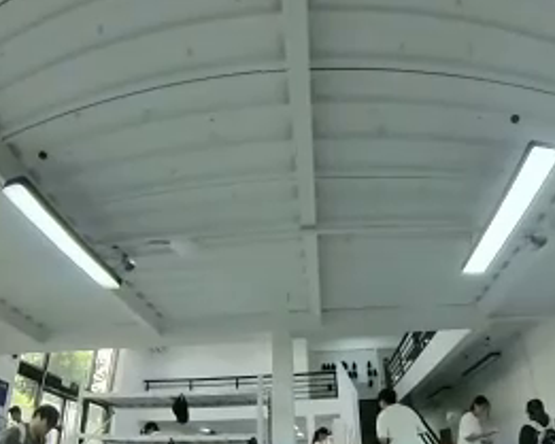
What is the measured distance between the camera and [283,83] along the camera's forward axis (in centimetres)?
179.0

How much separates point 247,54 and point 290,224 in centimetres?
126.3

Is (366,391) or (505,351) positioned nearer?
(505,351)

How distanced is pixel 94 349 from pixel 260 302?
241.3cm

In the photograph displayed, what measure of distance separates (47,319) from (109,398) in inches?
64.13

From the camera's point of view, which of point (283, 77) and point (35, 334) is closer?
point (283, 77)

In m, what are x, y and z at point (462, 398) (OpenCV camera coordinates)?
(3.336, 3.027, 4.542)

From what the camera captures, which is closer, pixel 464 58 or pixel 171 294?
pixel 464 58

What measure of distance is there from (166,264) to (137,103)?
5.020 ft

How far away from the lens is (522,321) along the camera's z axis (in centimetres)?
358.6

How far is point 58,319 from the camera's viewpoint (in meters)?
3.773

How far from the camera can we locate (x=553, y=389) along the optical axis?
291.5 centimetres

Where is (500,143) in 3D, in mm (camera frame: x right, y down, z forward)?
(1414, -610, 1891)

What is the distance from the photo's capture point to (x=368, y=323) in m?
3.400

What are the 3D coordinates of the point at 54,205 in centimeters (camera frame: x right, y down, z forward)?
(-170.7, -22.3, 238.4)

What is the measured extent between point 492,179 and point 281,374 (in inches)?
106.06

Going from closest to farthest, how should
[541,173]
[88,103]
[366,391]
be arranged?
[541,173], [88,103], [366,391]

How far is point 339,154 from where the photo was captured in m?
2.100

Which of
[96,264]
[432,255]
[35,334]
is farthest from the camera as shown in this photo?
[35,334]

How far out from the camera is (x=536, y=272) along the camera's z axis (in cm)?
280.7

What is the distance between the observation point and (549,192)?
6.866 feet

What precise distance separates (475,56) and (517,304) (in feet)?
10.640

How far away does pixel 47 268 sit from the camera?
296.6cm
